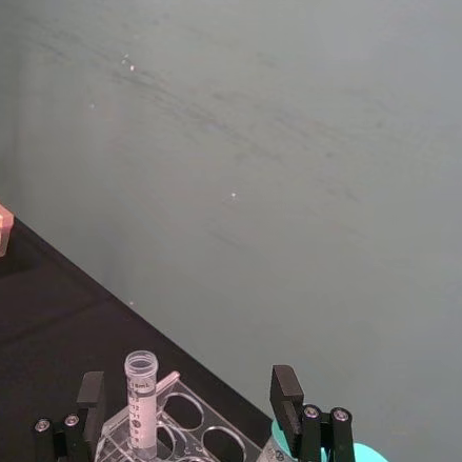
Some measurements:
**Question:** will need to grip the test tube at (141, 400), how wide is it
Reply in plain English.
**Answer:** A grasp on the test tube at (141, 400) requires a jaw opening of about 1.6 cm.

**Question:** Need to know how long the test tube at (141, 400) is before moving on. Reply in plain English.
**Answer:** The physical length of the test tube at (141, 400) comes to roughly 6.2 cm.

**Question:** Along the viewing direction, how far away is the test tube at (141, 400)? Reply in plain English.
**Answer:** The test tube at (141, 400) has a depth from the camera of 23.5 cm.

